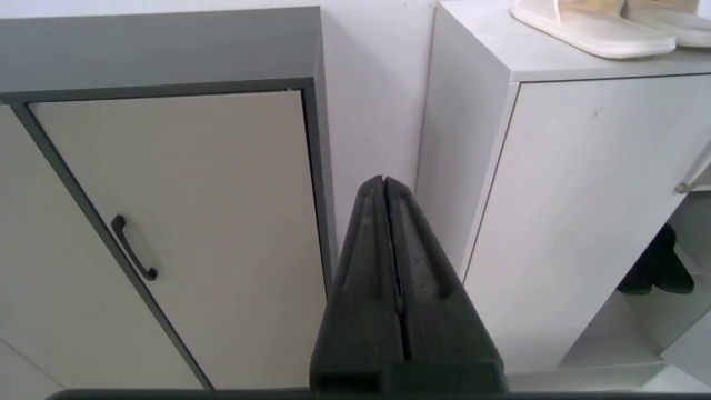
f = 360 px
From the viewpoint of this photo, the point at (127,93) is 262 mm away.
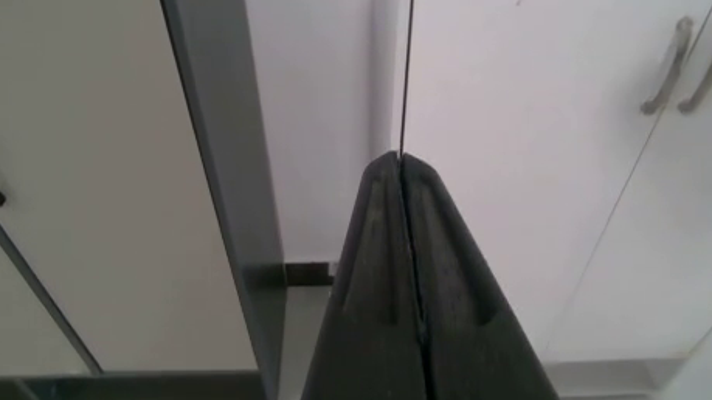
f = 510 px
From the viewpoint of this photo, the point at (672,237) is 477 mm away.
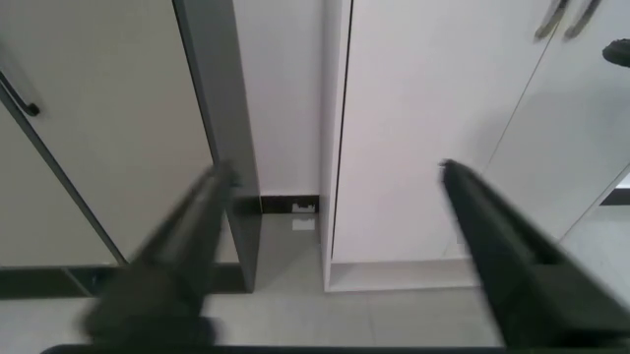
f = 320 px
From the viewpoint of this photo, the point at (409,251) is 547 mm away.
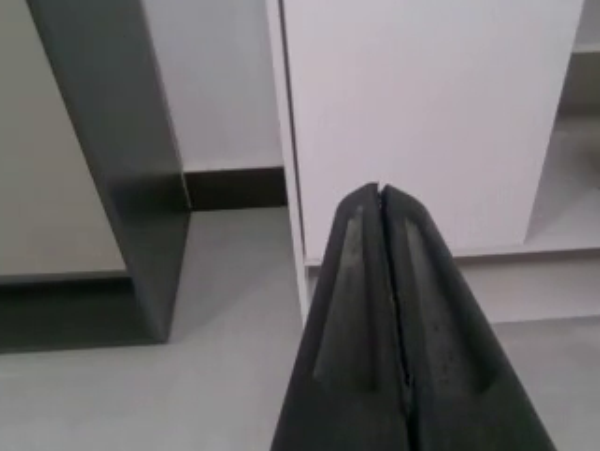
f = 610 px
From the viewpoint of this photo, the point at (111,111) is 499 mm away.
